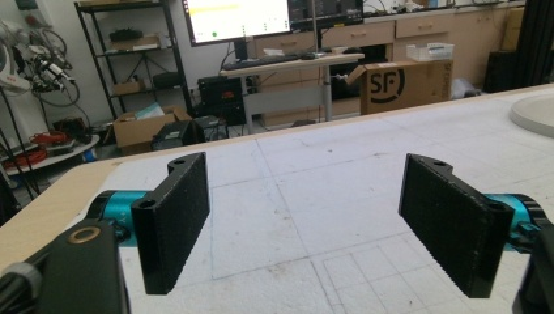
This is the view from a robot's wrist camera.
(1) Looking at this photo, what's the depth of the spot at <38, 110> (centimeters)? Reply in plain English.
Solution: The camera is separated from the spot at <38, 110> by 235.2 cm.
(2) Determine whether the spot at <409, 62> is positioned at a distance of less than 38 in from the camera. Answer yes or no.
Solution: no
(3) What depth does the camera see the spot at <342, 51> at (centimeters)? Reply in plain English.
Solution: The spot at <342, 51> is at a depth of 171.8 cm.
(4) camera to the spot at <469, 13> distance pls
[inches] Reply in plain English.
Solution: From the lens, the spot at <469, 13> is about 102.2 in away.
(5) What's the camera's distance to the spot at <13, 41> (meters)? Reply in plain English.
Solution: From the viewpoint of this photo, the spot at <13, 41> is 2.243 m away.
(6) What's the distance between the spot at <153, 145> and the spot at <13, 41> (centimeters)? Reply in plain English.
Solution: The straight-line distance between the spot at <153, 145> and the spot at <13, 41> is 185.9 cm.
